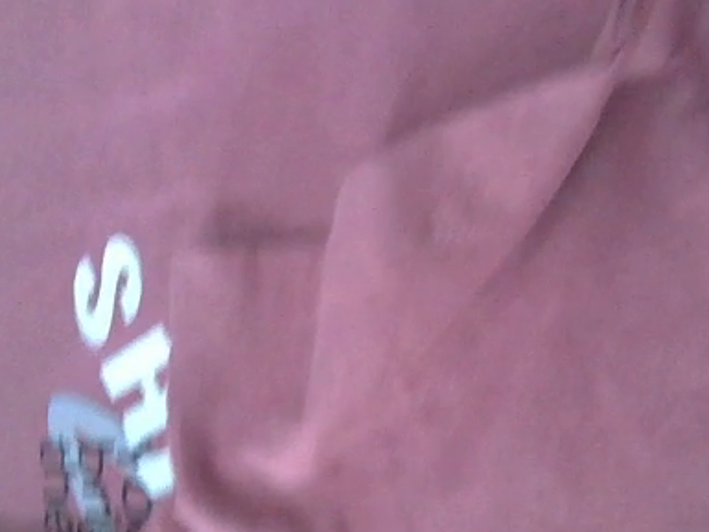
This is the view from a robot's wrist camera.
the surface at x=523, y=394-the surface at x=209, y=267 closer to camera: The surface at x=523, y=394.
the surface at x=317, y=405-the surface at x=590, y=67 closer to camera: The surface at x=590, y=67.
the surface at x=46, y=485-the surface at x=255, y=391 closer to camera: The surface at x=255, y=391.
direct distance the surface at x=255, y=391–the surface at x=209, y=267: 3.8 centimeters.
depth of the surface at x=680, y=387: 13.9 centimeters.
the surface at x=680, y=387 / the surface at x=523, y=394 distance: 3.4 centimeters.
